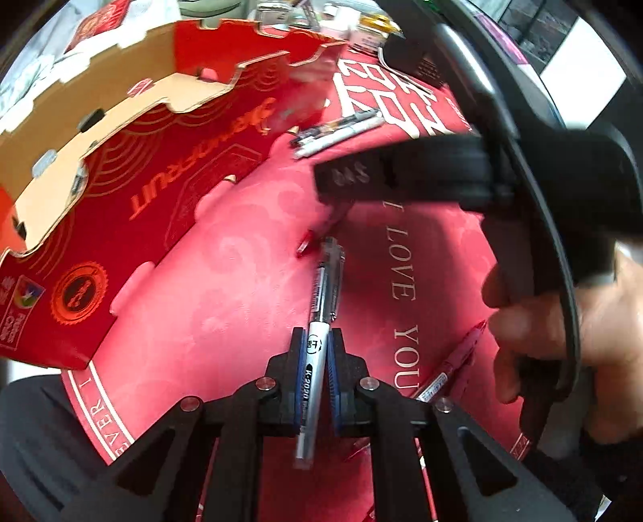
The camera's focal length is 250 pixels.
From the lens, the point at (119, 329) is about 106 mm away.
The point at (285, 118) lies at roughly 151 mm from the camera.
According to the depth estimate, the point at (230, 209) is 150 mm from the camera.
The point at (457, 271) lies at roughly 174 mm from the camera.
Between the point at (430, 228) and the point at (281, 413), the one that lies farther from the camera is the point at (430, 228).
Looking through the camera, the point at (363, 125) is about 210 mm away.
